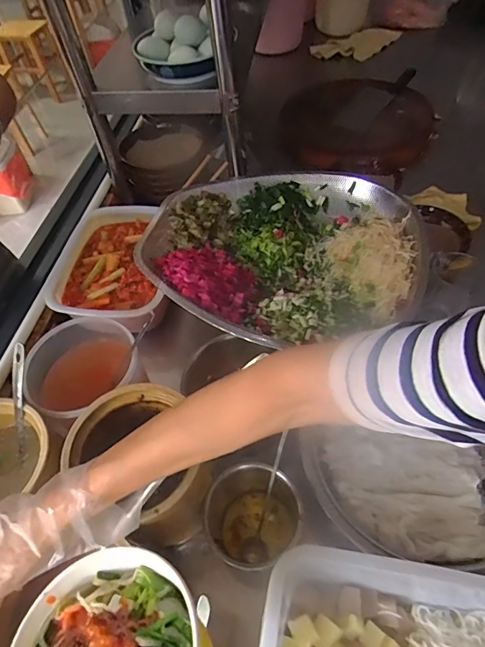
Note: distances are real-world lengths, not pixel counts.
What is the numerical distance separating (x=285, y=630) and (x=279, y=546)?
0.11 m

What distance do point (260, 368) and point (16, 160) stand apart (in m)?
2.67

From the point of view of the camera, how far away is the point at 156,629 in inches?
11.48

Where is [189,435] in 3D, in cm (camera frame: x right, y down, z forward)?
(-4.3, 9.0, 34.9)

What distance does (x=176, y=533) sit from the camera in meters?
0.55

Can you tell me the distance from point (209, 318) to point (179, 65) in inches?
18.28

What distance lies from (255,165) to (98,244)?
52.7cm

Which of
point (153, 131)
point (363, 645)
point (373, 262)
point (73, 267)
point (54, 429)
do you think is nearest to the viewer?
point (363, 645)

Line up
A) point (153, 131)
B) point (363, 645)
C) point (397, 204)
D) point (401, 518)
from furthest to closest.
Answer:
point (153, 131), point (397, 204), point (401, 518), point (363, 645)

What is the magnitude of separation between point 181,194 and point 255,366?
1.703ft

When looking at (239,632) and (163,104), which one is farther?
(163,104)

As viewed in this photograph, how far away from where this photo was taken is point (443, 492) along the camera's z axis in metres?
0.55

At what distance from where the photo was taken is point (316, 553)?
1.514 ft

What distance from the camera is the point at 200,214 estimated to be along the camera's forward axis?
769 mm

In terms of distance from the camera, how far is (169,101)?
0.80 metres

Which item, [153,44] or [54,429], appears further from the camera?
[153,44]

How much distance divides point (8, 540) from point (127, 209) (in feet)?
2.25

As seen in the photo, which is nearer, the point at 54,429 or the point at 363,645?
the point at 363,645

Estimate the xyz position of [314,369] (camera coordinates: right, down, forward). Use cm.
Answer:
(5.5, 3.5, 32.9)

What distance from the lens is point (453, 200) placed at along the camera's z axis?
98.2 cm

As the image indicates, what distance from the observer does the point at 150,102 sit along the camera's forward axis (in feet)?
2.65

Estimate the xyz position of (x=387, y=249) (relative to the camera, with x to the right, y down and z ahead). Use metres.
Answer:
(0.230, -0.117, 0.687)

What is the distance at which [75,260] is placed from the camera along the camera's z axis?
34.30 inches
